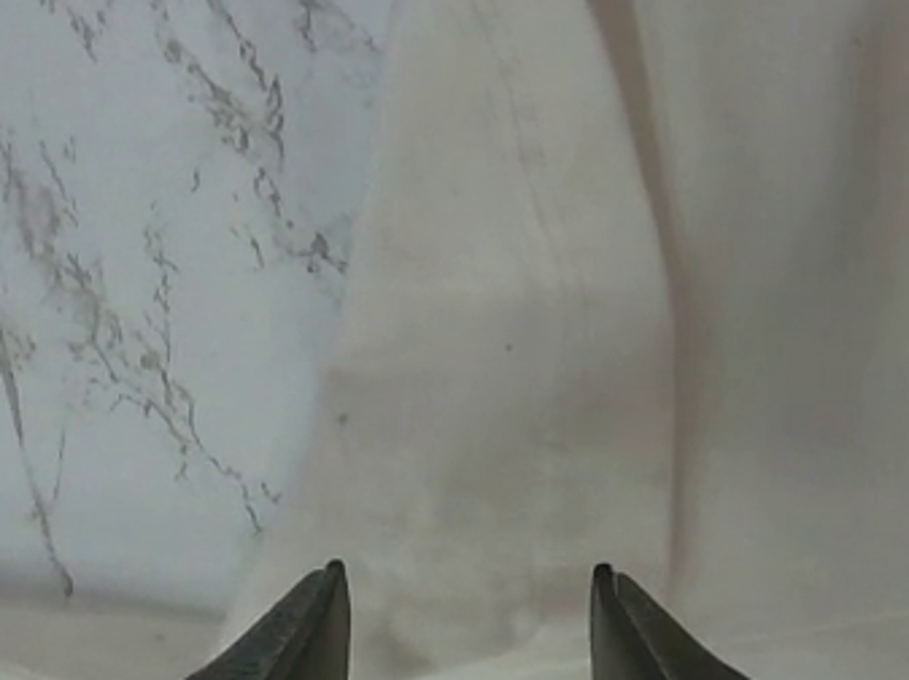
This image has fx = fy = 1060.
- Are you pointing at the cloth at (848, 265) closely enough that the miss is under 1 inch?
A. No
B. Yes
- A.
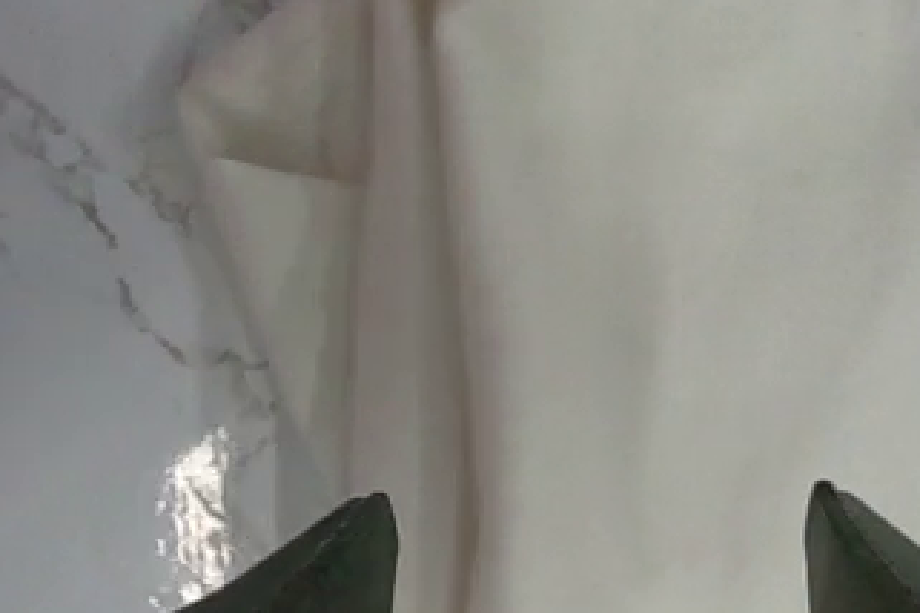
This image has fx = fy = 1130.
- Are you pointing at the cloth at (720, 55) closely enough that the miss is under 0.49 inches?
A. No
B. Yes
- A.
